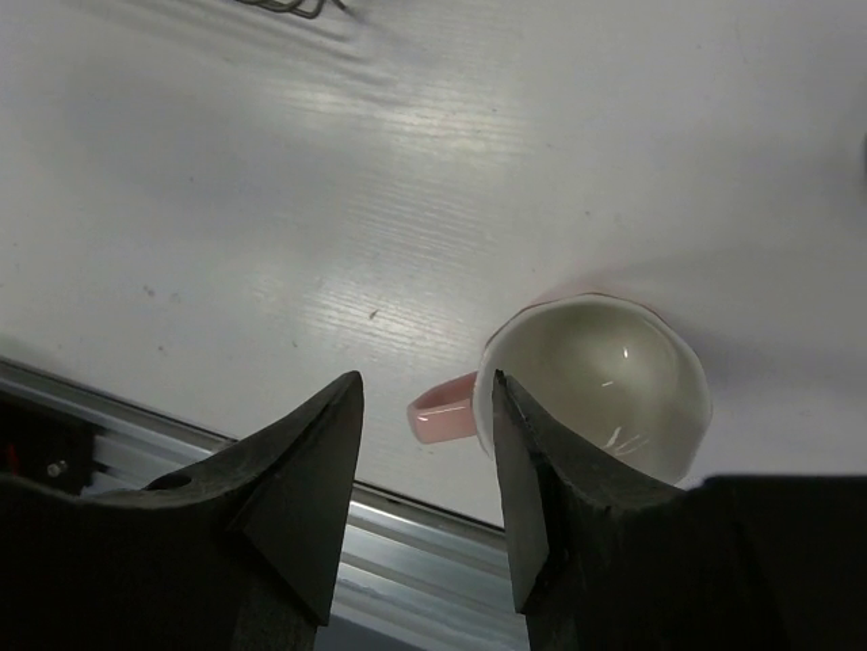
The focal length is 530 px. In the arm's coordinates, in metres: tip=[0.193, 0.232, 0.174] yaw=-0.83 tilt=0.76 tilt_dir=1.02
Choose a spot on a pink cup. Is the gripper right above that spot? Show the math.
Pink cup: pixel (596, 373)
Where the gripper would land: (512, 314)
Offset right in the picture ≈ 0.048 m
Offset up in the picture ≈ -0.028 m
Picture right, in the arm's axes = (cos(yaw), sin(yaw)) = (cos(-0.83), sin(-0.83)) = (0.675, -0.738)
Picture up, in the arm's axes = (-sin(yaw), cos(yaw)) = (0.738, 0.675)
Move = offset right · picture right + offset up · picture up = 0.048 · (0.675, -0.738) + (-0.028) · (0.738, 0.675) = (0.012, -0.054) m
New position = tip + move = (0.193, 0.232) + (0.012, -0.054) = (0.205, 0.178) m
Length of the move = √(0.012² + (-0.054)²) = 0.055 m
Lined up (within 0.02 m)? 0.055 ≥ 0.02, so no
